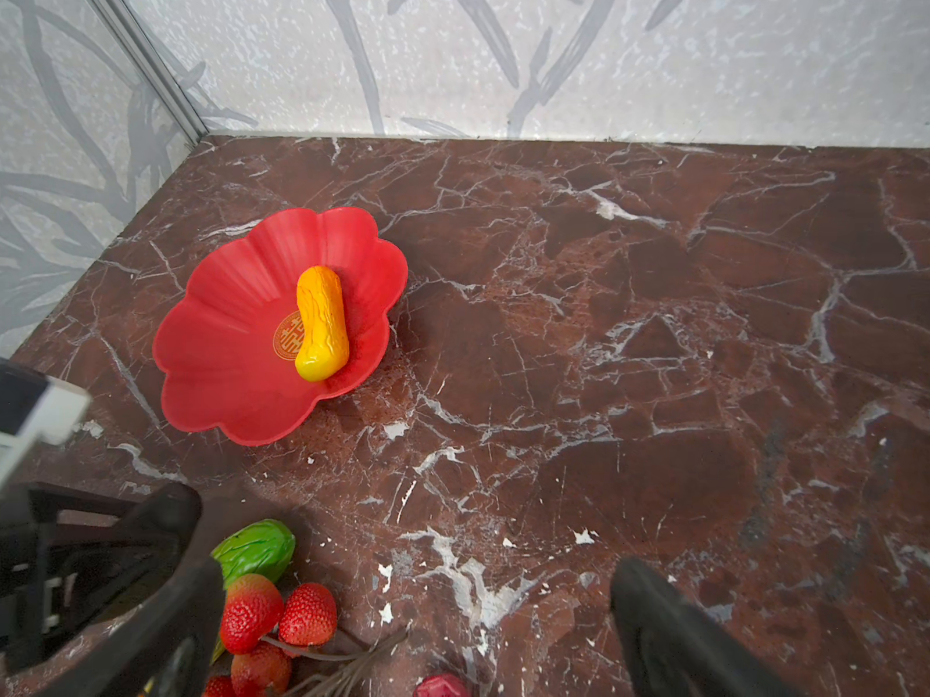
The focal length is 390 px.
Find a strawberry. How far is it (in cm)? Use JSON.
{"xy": [309, 620], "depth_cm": 24.9}
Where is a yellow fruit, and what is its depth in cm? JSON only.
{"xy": [325, 352], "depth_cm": 34.2}
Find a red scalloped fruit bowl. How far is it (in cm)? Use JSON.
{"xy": [232, 332], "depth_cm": 42.4}
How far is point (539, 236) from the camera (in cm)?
40.1
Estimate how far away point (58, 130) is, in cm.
58.1
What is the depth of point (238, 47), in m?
0.58
